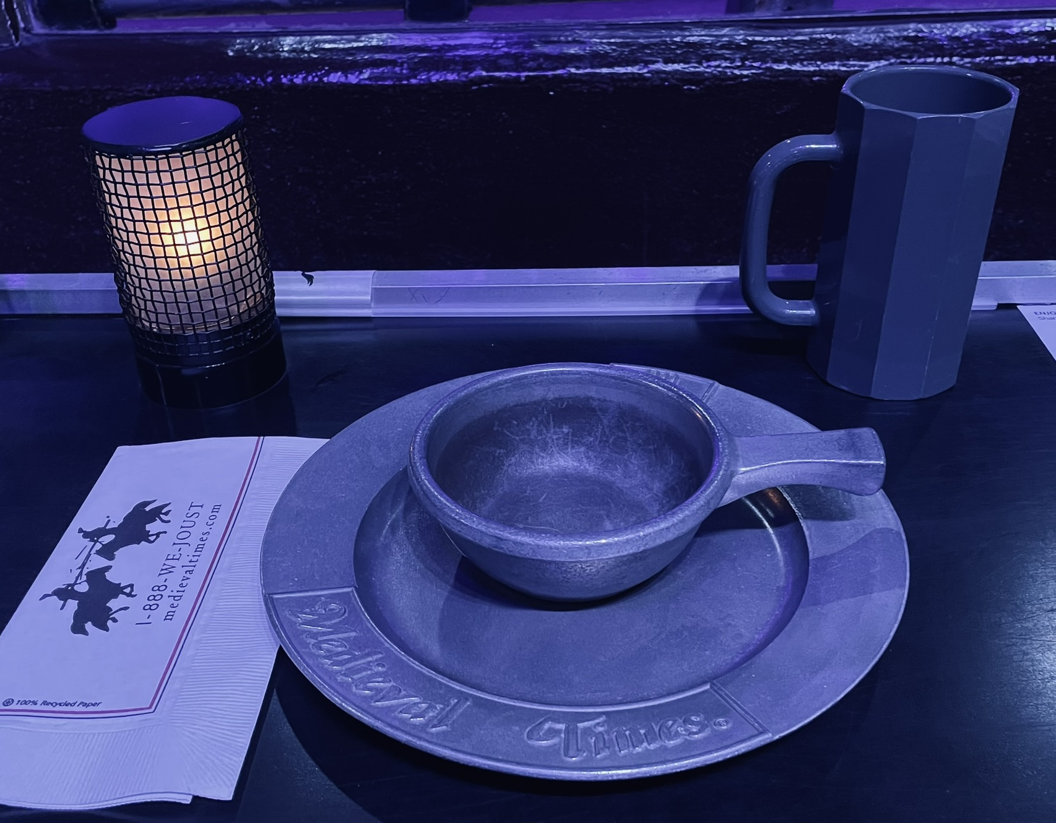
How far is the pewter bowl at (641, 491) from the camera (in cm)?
51.9
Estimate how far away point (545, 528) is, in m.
0.47
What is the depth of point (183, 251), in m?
0.66
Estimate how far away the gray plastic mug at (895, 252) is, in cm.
63.9
